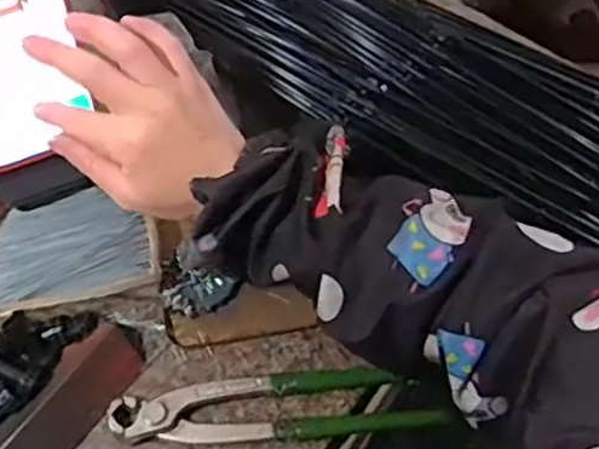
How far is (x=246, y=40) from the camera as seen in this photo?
1.857 feet

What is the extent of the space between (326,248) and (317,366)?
0.112 meters

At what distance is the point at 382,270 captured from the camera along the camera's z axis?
1.324 feet

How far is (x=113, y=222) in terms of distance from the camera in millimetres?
488

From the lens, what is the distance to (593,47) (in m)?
1.573

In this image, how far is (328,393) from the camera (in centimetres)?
48.7

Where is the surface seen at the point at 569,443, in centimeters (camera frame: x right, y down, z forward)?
(11.2, 9.0, 33.7)

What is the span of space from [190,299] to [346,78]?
0.642 ft

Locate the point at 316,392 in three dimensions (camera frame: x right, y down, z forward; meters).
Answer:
(0.010, 0.102, 0.487)

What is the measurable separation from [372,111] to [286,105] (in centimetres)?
6.6

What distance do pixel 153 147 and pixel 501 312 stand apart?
19.5 cm

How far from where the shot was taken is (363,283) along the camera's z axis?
40.7 centimetres

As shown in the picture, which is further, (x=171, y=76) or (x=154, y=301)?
(x=154, y=301)

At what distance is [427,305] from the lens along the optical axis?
0.398 m

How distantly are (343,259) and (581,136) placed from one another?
232 millimetres

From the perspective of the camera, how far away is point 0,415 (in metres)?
0.436

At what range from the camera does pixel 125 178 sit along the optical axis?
1.377 ft

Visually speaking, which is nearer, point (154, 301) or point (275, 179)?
point (275, 179)

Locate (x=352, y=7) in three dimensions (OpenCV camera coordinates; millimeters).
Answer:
(40, -164, 571)

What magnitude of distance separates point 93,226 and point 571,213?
32.7cm
